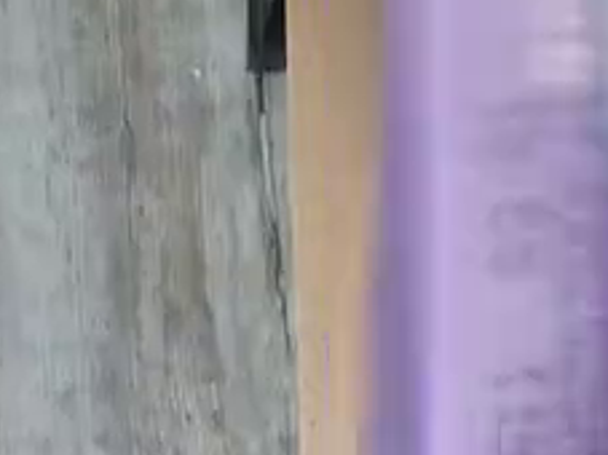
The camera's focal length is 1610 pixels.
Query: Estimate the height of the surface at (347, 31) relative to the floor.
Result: around 0.075 m
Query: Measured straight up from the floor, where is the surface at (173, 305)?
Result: around 0.000 m
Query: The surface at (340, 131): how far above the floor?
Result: around 0.075 m
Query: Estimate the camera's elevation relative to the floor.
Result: around 0.378 m
